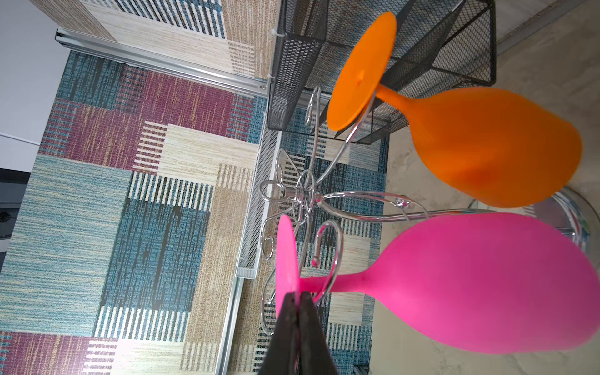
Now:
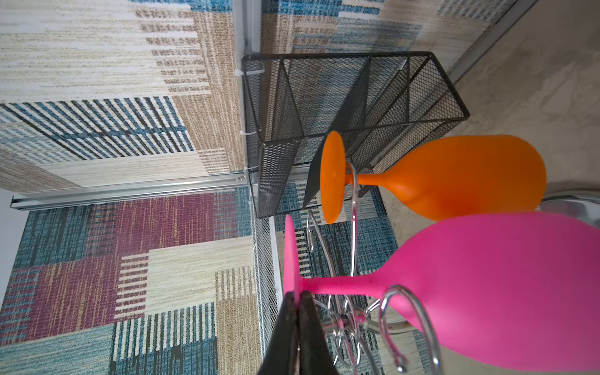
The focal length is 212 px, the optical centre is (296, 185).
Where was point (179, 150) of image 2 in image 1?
[211, 33]
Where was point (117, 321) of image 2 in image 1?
[135, 170]
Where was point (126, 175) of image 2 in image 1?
[158, 44]
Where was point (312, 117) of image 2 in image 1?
[348, 41]
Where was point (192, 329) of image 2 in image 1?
[192, 199]
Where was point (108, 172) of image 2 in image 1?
[143, 34]
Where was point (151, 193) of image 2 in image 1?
[178, 72]
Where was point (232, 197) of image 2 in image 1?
[250, 104]
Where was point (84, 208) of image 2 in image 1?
[117, 64]
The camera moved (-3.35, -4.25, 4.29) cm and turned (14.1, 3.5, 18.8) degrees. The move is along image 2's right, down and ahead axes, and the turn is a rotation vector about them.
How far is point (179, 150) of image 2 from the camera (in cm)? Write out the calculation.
Same point in image 1: (211, 33)
Lens distortion: small, but non-square pixels can throw off triangulation
Depth ~ 47.3 cm
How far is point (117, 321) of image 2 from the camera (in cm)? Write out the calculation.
Same point in image 1: (135, 170)
Lens distortion: small, but non-square pixels can throw off triangulation
Depth ~ 47.6 cm
